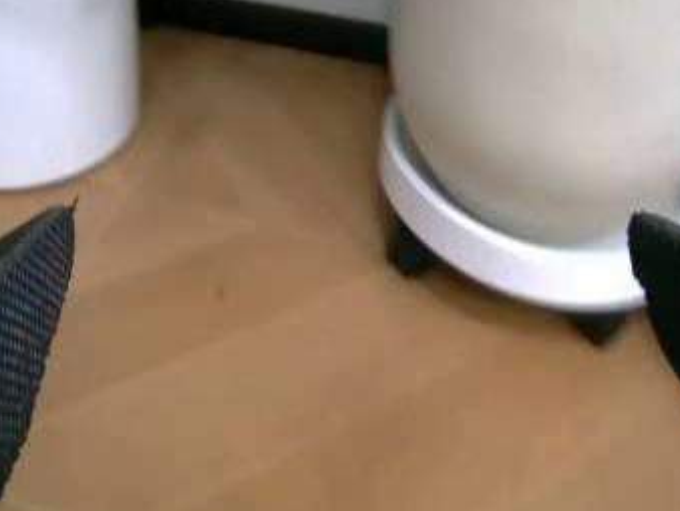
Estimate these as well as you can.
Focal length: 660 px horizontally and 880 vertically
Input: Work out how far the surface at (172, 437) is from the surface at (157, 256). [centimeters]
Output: approximately 22.9 centimeters
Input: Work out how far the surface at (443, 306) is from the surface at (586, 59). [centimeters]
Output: approximately 29.0 centimeters
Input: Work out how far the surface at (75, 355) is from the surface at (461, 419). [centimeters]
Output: approximately 42.4 centimeters
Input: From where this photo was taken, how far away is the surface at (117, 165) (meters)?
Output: approximately 0.940 meters
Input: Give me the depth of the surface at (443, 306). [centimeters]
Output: approximately 81.0 centimeters
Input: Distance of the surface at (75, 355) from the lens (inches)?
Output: approximately 27.8 inches
